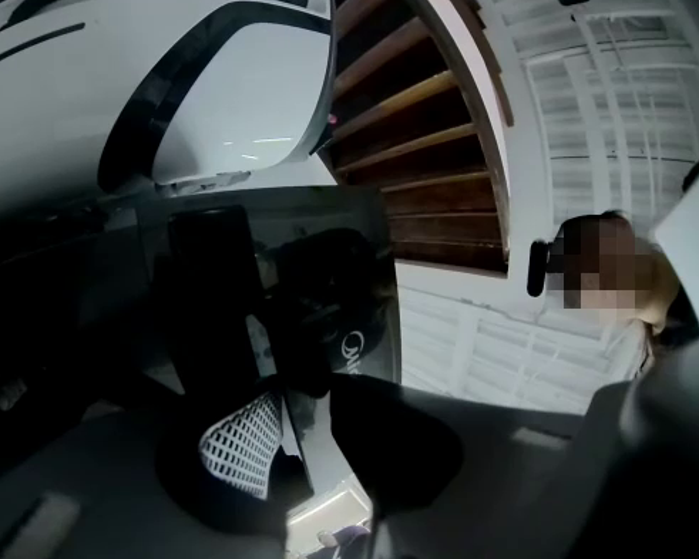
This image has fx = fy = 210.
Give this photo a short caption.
Gripper at a dark glossy appliance, person nearby
The spot at [490, 151] or the spot at [424, 367]: which one is nearer the camera?
spot at [490, 151]
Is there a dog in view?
No, no dog is visible.
How far into the scene is the wooden staircase @ [427, 125], counting from the camera, in millimeters? No need to be exact. Number only.
1070
Give the 3D distance separating the wooden staircase @ [427, 125] and the spot at [372, 98]. I need it in millimeters. No need to be exact. Number only.
374
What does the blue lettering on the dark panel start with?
The visible lettering is white rather than blue, and it appears to start with an M.
